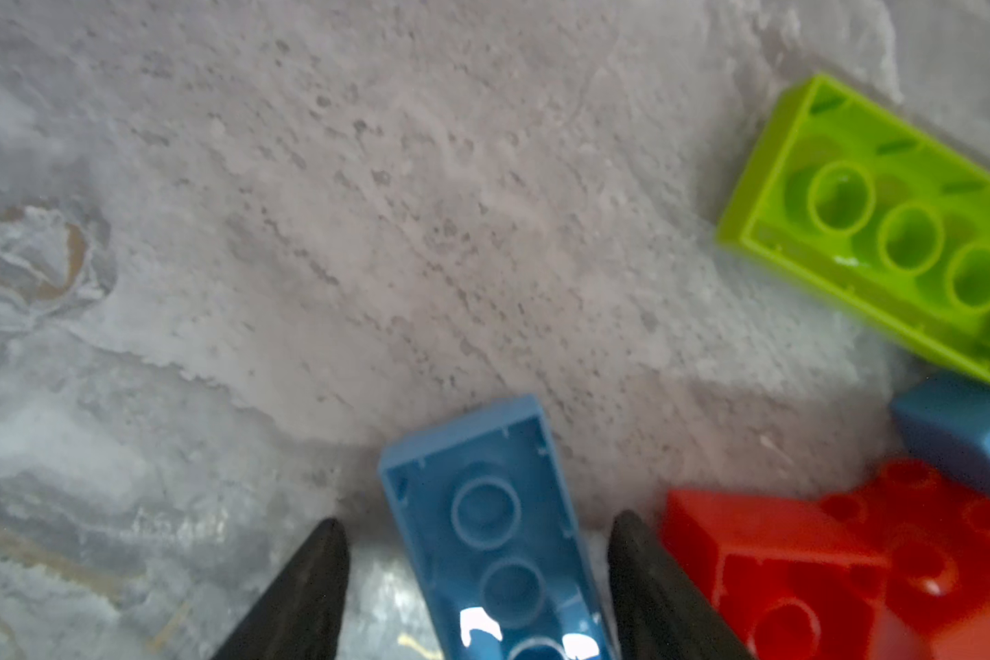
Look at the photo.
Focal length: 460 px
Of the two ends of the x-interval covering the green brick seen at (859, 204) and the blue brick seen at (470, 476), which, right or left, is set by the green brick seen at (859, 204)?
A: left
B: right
B
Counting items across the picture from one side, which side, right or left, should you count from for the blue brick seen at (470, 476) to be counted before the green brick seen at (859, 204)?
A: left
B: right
A
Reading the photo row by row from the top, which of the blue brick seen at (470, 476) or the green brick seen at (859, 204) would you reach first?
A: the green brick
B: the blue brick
A
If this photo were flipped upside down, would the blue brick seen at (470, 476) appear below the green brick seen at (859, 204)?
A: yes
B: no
B
